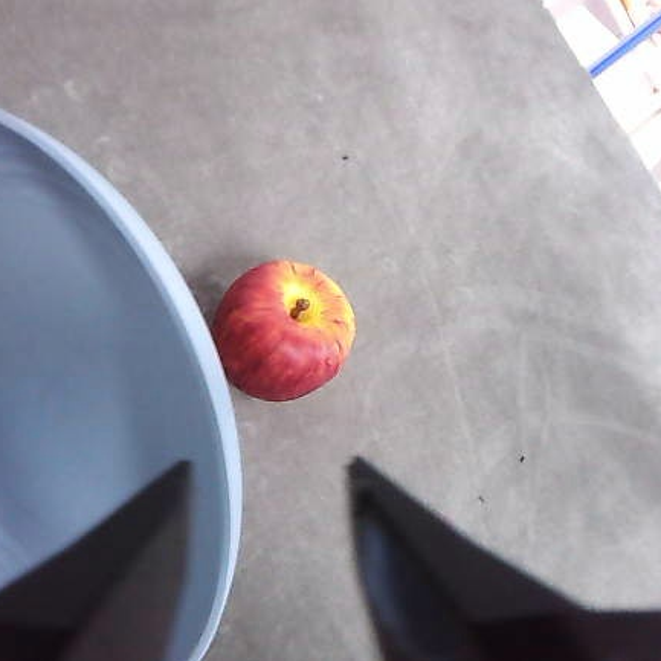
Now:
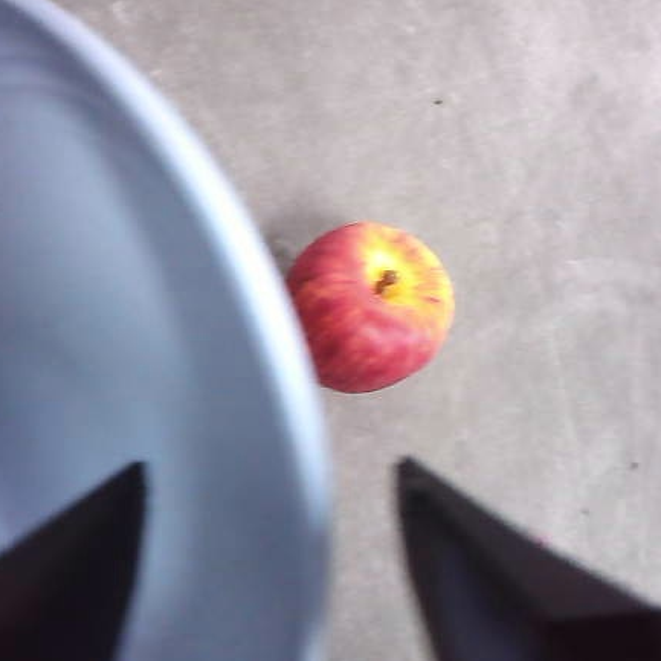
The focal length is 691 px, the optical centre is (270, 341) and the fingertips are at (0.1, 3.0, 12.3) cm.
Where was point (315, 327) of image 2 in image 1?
[242, 346]
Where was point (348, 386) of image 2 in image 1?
[273, 395]
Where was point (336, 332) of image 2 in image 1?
[260, 349]
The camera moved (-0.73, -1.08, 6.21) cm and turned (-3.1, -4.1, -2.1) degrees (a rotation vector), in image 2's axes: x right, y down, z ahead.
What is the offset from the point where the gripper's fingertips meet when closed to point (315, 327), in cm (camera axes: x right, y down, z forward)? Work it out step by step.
Match in image 1: (242, 346)
Lens distortion: small
With the camera's turn undone = (242, 346) rotated by (3.1, 4.1, 2.1) degrees = (292, 308)
Parallax in x = 292 - 315 = -23 px
Pixels from centre = 292 - 270 = 22 px
Depth = (focal length * move right - pixels from centre * move ahead) / parallax = (691 * (-0.73) - 22 * 6.21) / (-23) = (-504.43 - 136.62) / (-23) = -641.05 / (-23) = 27.9 cm
Right of the camera = (x - centre x) * depth / focal length = (315 - 270) * 27.9 / 691 = 1.8 cm
Down from the camera = (y - centre y) * depth / focal length = (327 - 341) * 27.9 / 691 = -0.6 cm
From the fingertips = (right, down, depth) - fingertips = (1.8, -0.6, 27.9) - (0.1, 3.0, 12.3) = (1.7, -3.6, 15.6) cm
Is that point where the fingertips would close? no
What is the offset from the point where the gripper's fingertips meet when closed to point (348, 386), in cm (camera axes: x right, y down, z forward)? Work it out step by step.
Match in image 1: (273, 395)
Lens distortion: small
With the camera's turn undone = (273, 395) rotated by (3.1, 4.1, 2.1) degrees = (321, 359)
Parallax in x = 321 - 348 = -27 px
Pixels from centre = 321 - 270 = 51 px
Depth = (focal length * move right - pixels from centre * move ahead) / parallax = (691 * (-0.73) - 51 * 6.21) / (-27) = (-504.43 - 316.71) / (-27) = -821.14 / (-27) = 30.4 cm
Right of the camera = (x - centre x) * depth / focal length = (348 - 270) * 30.4 / 691 = 3.4 cm
Down from the camera = (y - centre y) * depth / focal length = (386 - 341) * 30.4 / 691 = 2.0 cm
From the fingertips = (right, down, depth) - fingertips = (3.4, 2.0, 30.4) - (0.1, 3.0, 12.3) = (3.3, -1.0, 18.1) cm
Is that point where the fingertips would close? no
